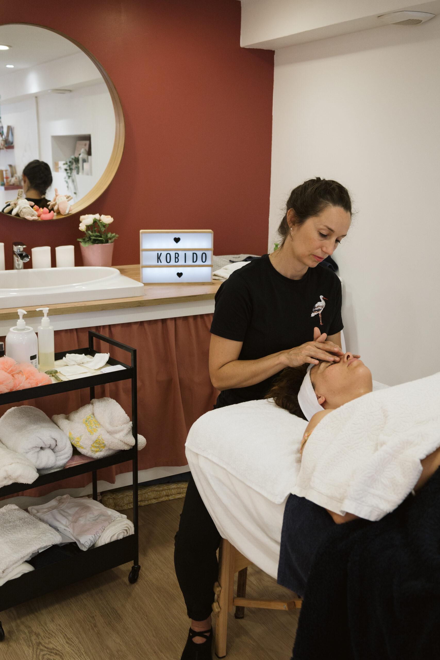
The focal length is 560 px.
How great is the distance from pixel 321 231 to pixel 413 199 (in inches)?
43.8

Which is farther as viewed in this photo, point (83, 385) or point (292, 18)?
point (292, 18)

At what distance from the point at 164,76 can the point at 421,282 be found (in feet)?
5.30

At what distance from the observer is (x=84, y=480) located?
225 cm

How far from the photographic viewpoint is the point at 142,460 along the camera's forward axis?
2.37 m

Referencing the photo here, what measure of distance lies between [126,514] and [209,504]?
3.75ft

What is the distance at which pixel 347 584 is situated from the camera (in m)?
0.86

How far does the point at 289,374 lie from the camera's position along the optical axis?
155 cm

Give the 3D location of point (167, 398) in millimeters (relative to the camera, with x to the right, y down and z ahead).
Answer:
(-221, 292, 2381)

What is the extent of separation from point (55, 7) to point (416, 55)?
156 cm

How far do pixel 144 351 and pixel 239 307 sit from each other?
782mm

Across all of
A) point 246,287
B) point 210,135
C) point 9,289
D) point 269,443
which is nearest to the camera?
point 269,443

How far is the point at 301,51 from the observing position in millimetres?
2939

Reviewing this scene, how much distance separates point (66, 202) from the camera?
259 centimetres

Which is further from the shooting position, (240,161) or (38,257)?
(240,161)

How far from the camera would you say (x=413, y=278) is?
2.48 m

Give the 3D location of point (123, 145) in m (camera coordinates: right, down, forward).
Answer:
(-0.47, -0.90, 2.74)

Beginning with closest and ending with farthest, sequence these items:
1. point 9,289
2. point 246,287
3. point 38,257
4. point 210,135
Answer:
point 246,287 → point 9,289 → point 38,257 → point 210,135

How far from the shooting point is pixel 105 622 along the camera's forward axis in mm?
1709

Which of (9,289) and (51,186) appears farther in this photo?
(51,186)

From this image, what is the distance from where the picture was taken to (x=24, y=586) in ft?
5.38

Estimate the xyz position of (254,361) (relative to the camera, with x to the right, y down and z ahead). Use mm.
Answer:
(96, 87, 1581)

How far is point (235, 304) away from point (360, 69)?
1.64m
